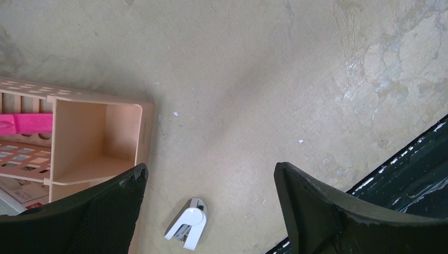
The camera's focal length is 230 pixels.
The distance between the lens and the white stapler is 29.5 cm.
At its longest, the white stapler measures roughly 5.9 cm.
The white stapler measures 3.8 cm across.
